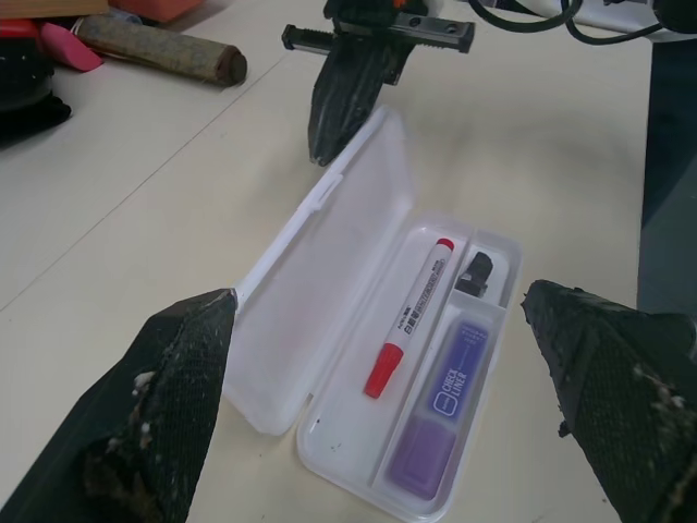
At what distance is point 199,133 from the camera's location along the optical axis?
0.382 metres

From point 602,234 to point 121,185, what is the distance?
37.5 cm

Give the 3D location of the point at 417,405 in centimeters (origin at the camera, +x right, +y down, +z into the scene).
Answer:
(3.9, 8.0, 24.1)

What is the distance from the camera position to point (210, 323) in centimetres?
8.4

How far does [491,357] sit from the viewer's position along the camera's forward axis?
25.7cm

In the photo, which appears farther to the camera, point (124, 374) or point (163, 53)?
point (163, 53)

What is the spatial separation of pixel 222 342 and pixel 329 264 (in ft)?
0.515

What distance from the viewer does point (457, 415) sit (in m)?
0.236

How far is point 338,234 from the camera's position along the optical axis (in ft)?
0.803

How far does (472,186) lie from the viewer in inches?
13.35

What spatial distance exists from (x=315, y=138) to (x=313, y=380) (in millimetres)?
137

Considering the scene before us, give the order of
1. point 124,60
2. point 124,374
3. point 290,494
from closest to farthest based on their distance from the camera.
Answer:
point 124,374 → point 290,494 → point 124,60

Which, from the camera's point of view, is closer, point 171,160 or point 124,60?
point 171,160

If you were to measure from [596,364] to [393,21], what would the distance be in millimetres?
215

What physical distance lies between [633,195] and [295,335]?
0.298 metres

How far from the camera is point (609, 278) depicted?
29.7 cm

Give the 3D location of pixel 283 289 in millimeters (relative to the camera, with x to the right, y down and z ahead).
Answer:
(-31, 12, 207)

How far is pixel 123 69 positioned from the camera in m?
0.449

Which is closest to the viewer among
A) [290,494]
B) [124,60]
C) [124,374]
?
[124,374]

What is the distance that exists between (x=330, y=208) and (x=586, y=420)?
6.58 inches

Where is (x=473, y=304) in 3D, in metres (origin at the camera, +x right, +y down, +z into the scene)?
(0.081, 0.026, 0.279)

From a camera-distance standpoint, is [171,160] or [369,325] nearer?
[369,325]

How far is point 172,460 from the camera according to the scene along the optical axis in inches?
2.58
